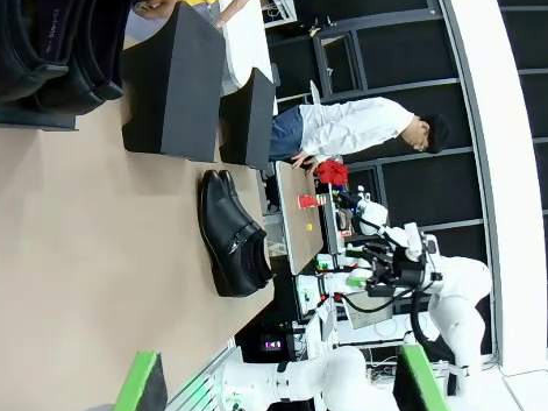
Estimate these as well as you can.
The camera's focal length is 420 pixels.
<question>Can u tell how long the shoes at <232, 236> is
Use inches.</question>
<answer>10.5 inches</answer>
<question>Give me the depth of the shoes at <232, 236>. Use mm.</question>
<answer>839 millimetres</answer>
